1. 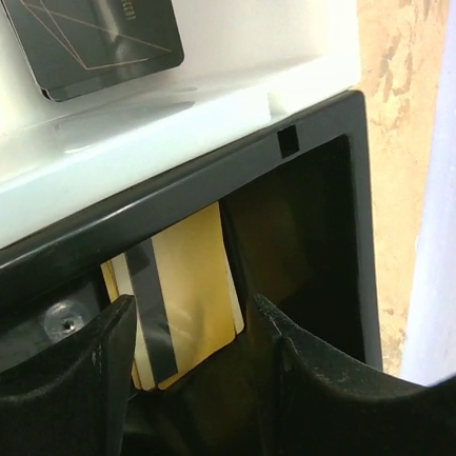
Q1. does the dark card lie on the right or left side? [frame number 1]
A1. left

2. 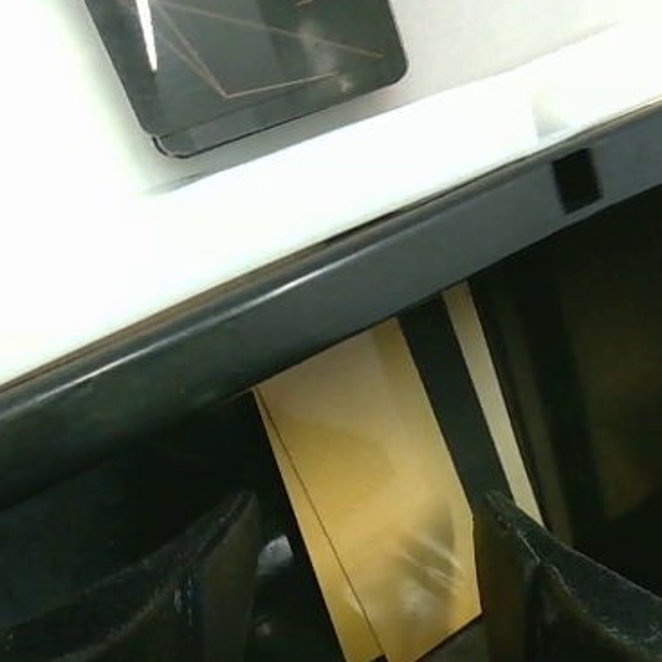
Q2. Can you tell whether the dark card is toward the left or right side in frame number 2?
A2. left

